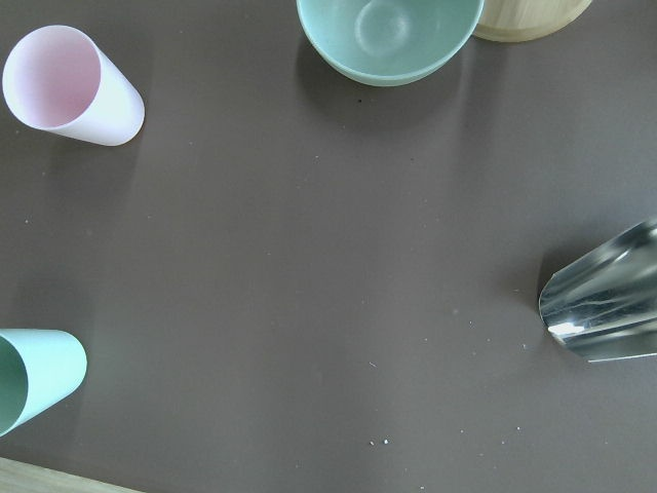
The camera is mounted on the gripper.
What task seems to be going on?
Possibly sorting or picking up tableware
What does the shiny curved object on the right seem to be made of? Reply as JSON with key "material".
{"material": "metal"}
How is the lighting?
Fairly even, with soft shadows
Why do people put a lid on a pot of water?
To make it boil faster
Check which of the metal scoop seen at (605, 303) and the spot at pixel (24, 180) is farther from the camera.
The spot at pixel (24, 180).
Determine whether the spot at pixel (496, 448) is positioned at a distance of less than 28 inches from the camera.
Yep.
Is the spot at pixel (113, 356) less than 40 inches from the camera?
Yep.
